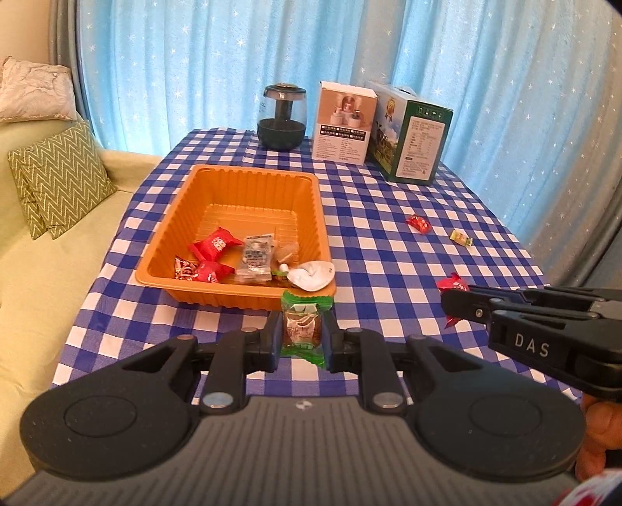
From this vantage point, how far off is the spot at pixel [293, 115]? ~70.6 cm.
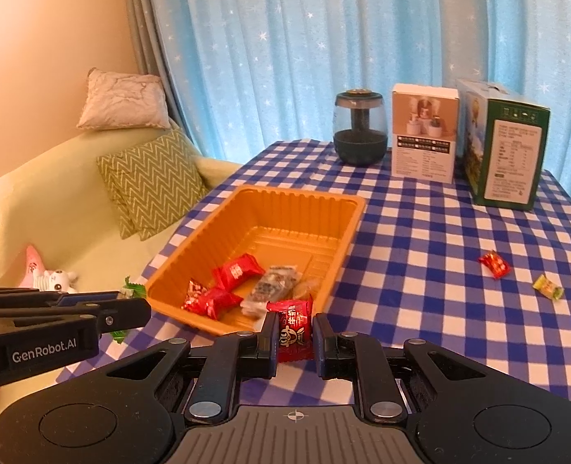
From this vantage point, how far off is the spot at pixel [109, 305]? ~15.0 cm.
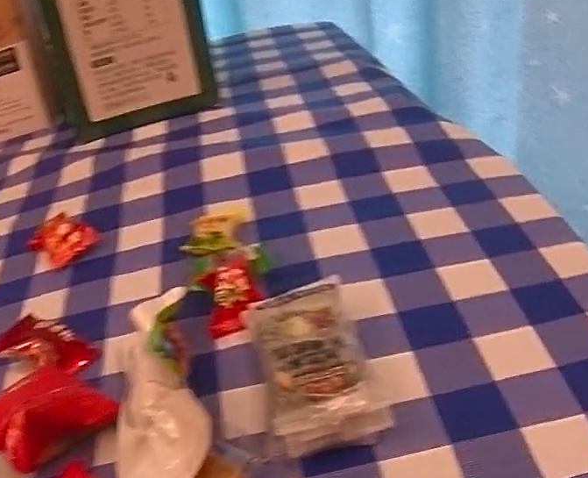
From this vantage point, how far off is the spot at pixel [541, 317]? ~28.5 cm.
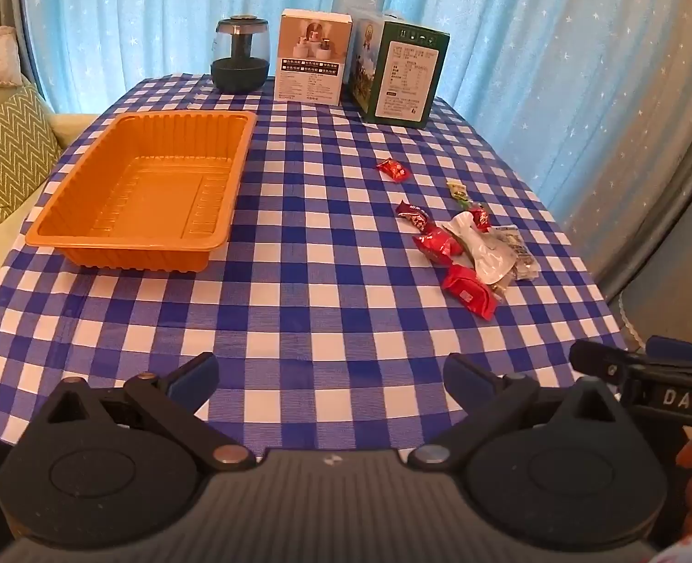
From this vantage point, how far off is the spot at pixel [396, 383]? ~28.2 cm.
